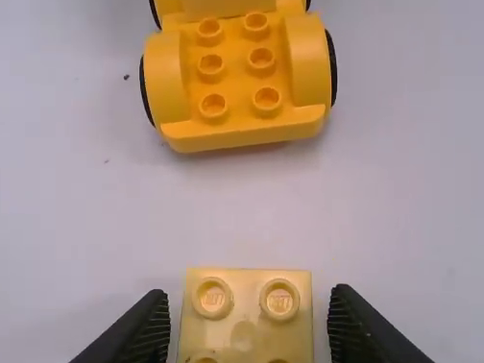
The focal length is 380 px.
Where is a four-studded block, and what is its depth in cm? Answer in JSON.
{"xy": [246, 331], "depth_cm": 8.5}
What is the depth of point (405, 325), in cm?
10.2
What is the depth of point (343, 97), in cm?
13.6
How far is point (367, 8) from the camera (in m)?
0.155
